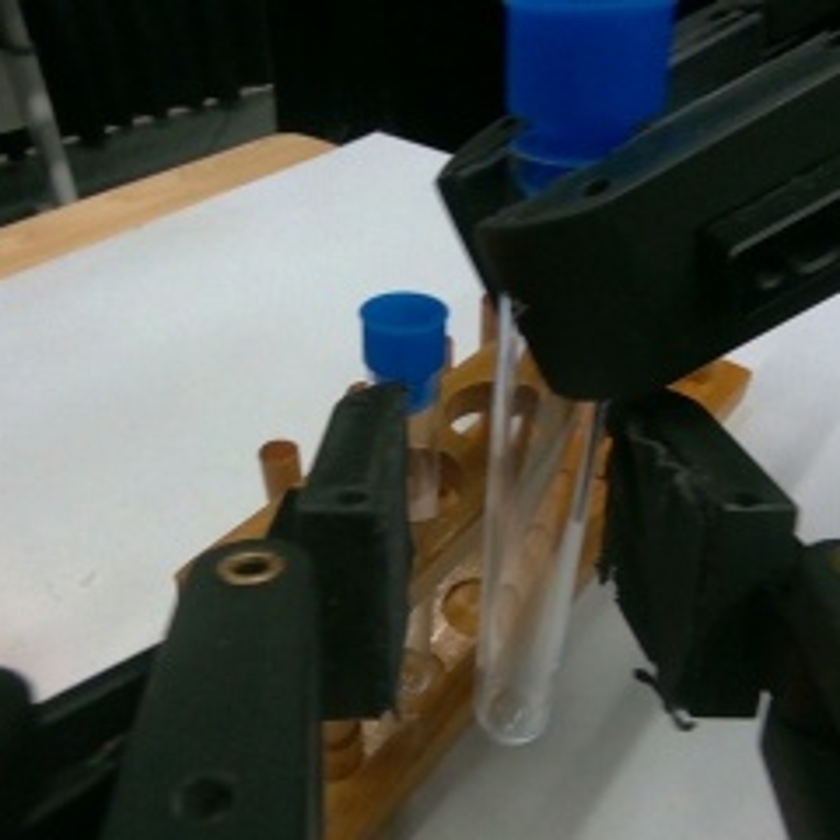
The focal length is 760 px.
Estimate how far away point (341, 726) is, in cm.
17.1
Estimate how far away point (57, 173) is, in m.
1.620
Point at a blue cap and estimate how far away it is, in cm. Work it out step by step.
Pixel: (400, 316)
Edge pixels: (365, 351), (442, 351)
Apparent size = 442 - 365 = 77 px
Actual size ≈ 1.4 cm
Depth = focal length * actual size / apparent size = 760 * 1.4 / 77 = 13.8 cm
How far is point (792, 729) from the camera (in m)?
0.070
